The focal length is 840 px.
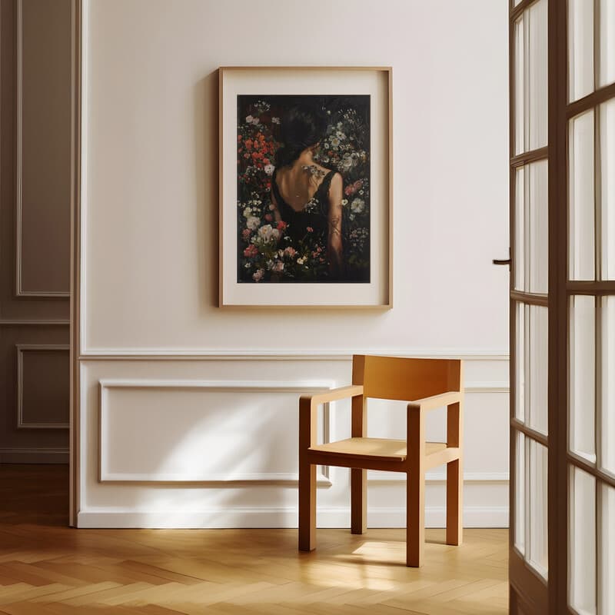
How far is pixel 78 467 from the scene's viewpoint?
3.60m

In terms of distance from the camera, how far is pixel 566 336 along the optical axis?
1.89 metres

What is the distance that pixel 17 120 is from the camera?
16.7 feet

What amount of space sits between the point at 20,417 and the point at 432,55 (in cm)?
325

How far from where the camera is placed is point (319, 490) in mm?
3631

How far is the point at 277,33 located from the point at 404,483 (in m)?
2.02

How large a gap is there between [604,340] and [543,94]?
2.38 ft

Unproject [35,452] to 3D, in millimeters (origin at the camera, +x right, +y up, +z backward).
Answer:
(-1652, -881, -5090)

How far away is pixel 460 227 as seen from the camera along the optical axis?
3.63 m

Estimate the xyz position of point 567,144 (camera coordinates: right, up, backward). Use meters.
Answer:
(0.59, 0.37, -1.90)

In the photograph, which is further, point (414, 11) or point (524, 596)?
point (414, 11)

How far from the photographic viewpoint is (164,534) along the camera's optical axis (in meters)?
3.49

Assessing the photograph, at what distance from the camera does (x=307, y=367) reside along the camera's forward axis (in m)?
3.63

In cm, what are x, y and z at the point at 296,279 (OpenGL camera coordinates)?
(-5, 12, -361)

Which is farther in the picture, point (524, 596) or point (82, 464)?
point (82, 464)

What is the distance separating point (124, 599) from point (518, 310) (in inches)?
60.2

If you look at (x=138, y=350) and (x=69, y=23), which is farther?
(x=69, y=23)

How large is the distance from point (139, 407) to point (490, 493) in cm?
157

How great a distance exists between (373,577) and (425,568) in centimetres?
23

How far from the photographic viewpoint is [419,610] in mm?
2588

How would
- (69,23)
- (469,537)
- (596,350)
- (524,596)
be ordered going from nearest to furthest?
1. (596,350)
2. (524,596)
3. (469,537)
4. (69,23)

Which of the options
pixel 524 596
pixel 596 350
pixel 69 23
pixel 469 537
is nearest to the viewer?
pixel 596 350

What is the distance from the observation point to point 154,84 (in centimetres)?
360
